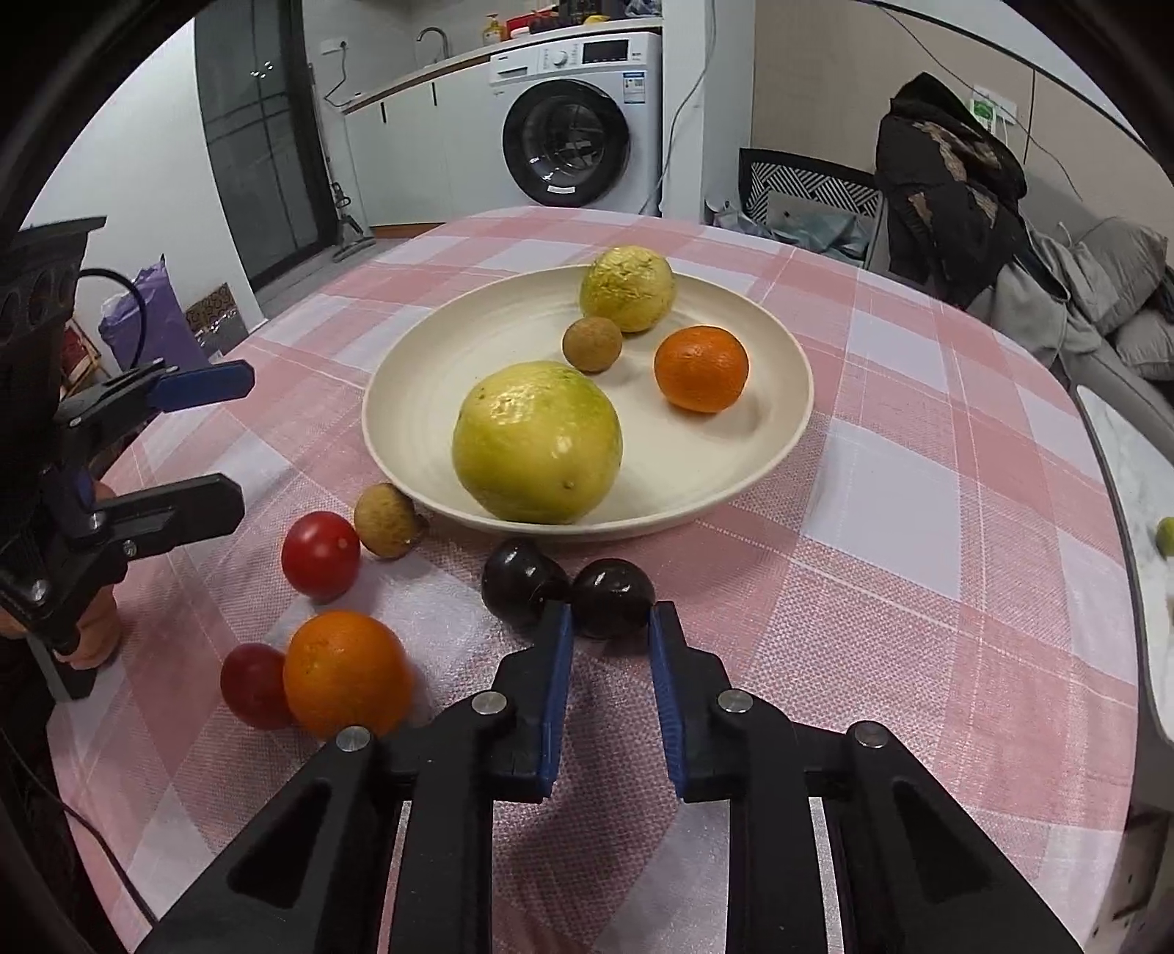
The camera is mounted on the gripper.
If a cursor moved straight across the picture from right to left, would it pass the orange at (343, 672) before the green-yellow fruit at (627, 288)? no
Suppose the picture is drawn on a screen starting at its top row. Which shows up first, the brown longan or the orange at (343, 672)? the brown longan
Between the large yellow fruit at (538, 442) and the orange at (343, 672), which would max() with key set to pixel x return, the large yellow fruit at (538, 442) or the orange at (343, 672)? the large yellow fruit
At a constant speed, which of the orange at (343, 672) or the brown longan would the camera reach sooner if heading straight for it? the orange
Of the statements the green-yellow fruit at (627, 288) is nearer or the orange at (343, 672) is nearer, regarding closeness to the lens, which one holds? the orange is nearer
